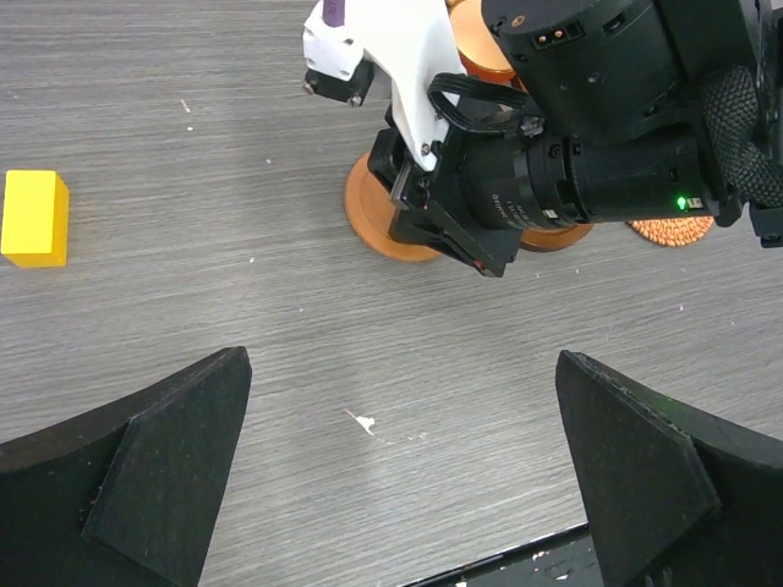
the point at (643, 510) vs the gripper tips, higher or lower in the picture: lower
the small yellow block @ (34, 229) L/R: left
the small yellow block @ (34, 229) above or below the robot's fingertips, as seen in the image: above
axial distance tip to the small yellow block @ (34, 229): 13 centimetres
